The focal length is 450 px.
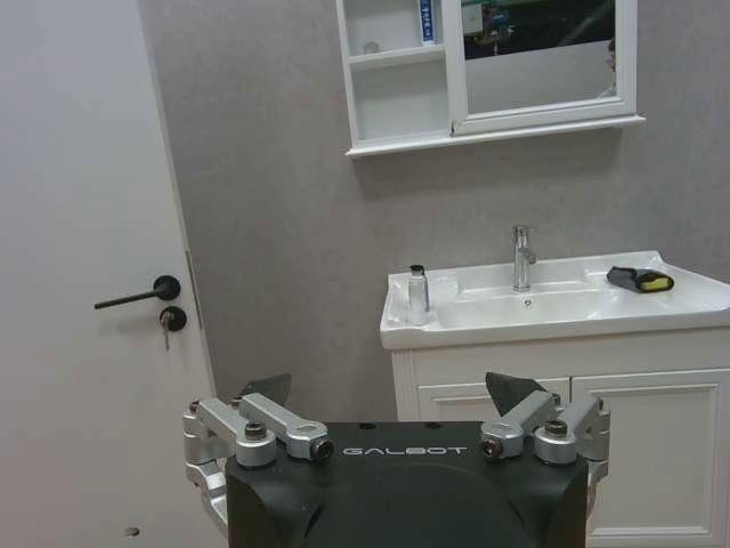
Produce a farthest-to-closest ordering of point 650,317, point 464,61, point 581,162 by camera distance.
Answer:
1. point 581,162
2. point 464,61
3. point 650,317

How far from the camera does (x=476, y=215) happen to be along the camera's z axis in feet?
4.461

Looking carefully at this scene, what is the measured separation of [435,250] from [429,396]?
53.0 centimetres

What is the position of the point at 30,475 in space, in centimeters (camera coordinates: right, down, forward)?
(-72.2, 42.0, 95.2)

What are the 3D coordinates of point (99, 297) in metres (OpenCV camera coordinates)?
(-0.539, 0.036, 0.897)

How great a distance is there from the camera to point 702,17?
1190 mm

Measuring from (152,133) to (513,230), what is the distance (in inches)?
37.33

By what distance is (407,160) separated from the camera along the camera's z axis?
1.340 m

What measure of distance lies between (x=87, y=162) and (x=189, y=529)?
0.812 metres

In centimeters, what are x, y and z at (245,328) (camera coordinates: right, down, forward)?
(-41.0, 16.4, 151.7)

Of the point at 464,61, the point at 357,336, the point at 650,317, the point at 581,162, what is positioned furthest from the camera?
the point at 357,336

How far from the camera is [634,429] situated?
984 mm

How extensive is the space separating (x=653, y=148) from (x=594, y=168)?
0.166 meters

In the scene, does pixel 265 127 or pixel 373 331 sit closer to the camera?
pixel 265 127

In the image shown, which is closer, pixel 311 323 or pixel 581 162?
pixel 581 162

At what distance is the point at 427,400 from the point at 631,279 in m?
0.652

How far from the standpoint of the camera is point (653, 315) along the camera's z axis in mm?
904

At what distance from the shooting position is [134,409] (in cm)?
94.3

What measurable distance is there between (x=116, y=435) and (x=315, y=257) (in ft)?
2.406

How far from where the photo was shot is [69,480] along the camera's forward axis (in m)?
0.962

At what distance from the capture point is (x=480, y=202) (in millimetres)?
1349

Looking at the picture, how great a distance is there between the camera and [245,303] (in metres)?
1.497

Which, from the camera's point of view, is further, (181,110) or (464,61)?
(181,110)
